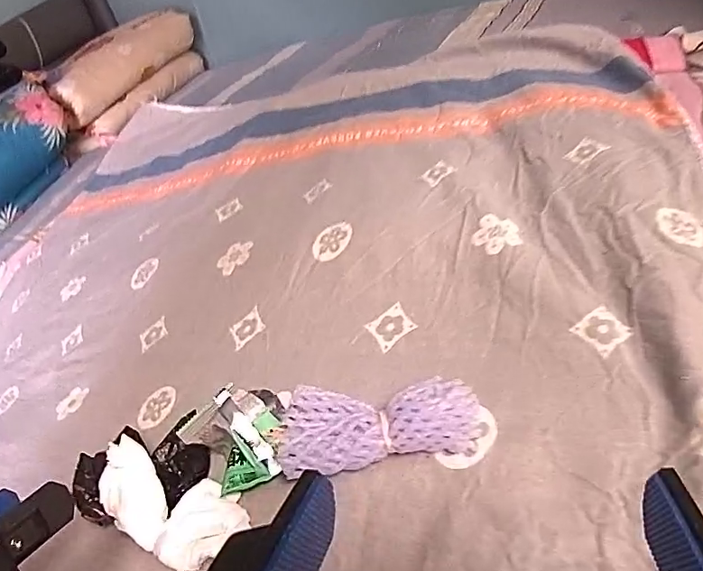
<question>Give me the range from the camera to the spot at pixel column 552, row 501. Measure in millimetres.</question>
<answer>271 mm</answer>
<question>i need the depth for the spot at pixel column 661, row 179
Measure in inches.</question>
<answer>15.7 in</answer>
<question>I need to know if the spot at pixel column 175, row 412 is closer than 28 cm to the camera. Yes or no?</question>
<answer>No</answer>
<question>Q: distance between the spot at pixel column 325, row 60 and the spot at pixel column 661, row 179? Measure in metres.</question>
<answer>1.133 m</answer>
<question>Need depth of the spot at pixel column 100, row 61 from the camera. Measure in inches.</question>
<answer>62.7 in</answer>
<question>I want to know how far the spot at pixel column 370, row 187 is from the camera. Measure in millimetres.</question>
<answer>582 mm</answer>
